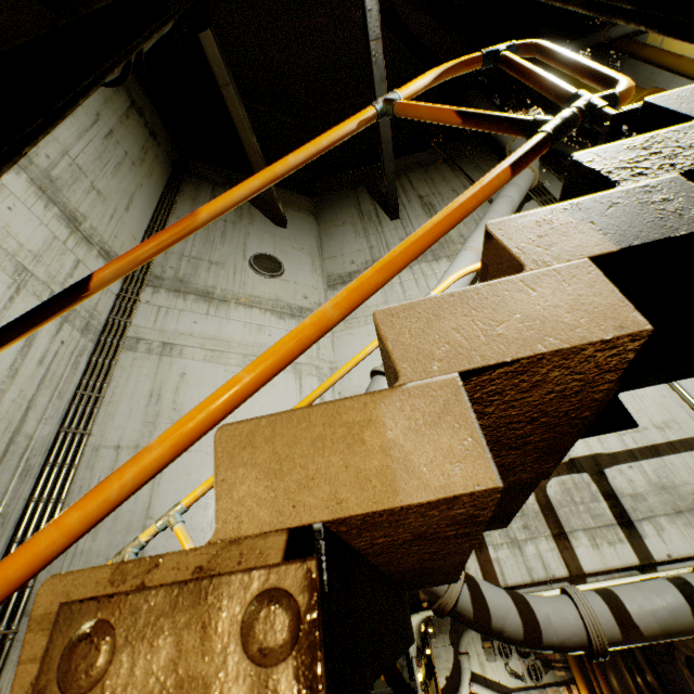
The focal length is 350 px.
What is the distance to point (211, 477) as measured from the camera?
8.73ft

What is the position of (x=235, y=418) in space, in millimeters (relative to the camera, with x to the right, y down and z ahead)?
(-1754, 1121, 5477)

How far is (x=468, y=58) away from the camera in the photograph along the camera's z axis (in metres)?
2.16

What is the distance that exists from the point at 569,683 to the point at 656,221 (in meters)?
23.7

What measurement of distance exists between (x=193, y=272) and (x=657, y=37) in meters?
11.2

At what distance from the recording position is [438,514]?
68 centimetres

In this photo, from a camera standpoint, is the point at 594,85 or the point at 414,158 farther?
the point at 414,158

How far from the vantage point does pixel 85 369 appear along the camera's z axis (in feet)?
16.4

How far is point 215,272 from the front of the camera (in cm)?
736

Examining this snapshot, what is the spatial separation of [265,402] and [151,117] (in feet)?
26.3

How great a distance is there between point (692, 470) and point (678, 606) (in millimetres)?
2028

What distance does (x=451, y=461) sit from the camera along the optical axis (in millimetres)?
629

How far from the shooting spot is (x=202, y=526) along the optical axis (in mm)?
4383

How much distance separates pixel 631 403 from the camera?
214 inches

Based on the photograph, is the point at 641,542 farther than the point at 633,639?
Yes

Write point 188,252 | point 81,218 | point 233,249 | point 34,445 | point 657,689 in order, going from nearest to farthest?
point 34,445
point 81,218
point 188,252
point 233,249
point 657,689

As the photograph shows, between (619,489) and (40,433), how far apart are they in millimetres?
7520

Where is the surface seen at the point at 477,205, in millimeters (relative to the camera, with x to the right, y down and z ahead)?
(483, -523, 1283)

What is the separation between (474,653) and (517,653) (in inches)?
79.7

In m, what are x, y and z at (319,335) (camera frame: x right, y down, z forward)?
(-0.08, -0.03, 1.05)

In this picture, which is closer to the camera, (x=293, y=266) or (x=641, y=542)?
(x=641, y=542)

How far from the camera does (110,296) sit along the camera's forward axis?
5.83m

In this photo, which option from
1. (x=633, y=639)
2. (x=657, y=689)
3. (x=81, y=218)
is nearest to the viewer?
(x=633, y=639)
